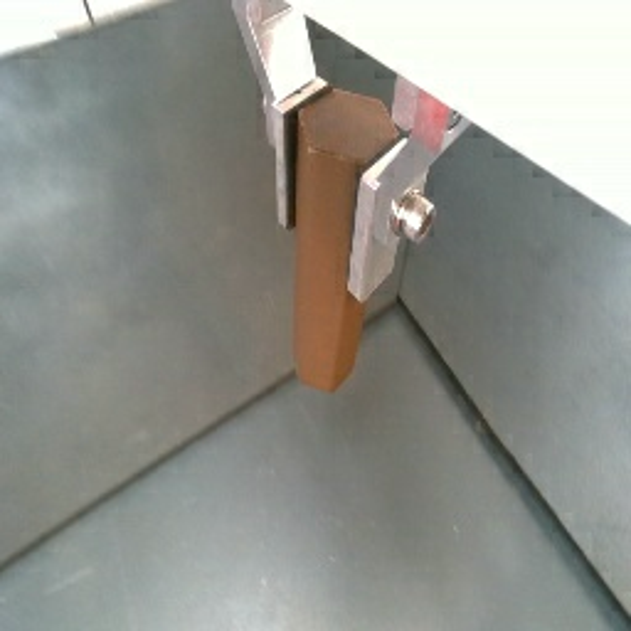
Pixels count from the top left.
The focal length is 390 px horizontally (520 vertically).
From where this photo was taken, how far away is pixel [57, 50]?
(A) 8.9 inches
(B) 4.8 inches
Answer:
(A)
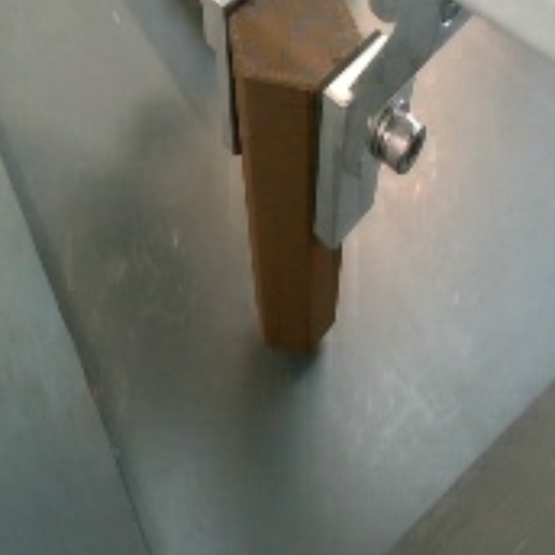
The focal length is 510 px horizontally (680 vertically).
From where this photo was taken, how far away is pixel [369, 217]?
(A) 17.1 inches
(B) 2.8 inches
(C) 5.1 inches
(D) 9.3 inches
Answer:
(D)
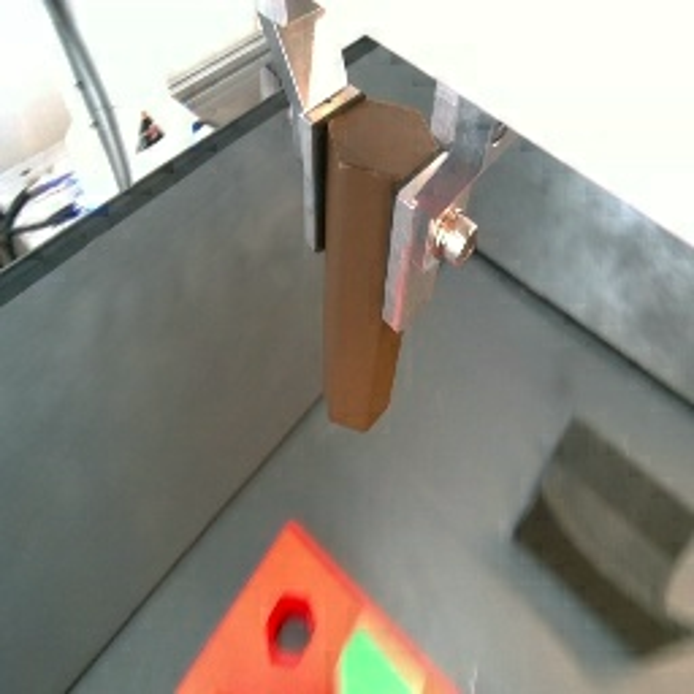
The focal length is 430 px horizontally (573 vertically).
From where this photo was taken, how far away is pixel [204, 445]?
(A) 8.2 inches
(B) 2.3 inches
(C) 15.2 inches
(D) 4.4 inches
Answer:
(C)
